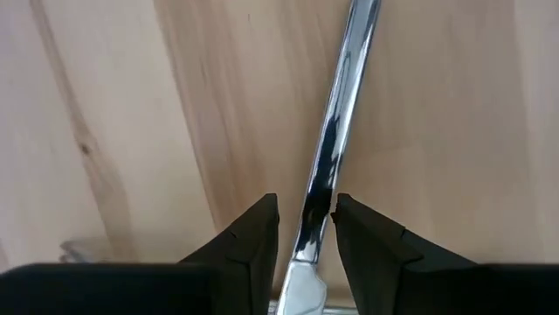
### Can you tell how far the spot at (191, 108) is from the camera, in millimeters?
115 millimeters

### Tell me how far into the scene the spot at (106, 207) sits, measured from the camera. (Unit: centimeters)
11.9 centimeters

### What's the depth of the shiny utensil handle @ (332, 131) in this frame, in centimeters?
11.8 centimeters

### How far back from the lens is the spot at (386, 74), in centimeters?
11.7 centimeters

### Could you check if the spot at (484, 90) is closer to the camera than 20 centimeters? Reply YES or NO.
YES

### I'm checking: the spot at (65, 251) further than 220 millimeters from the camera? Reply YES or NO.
NO

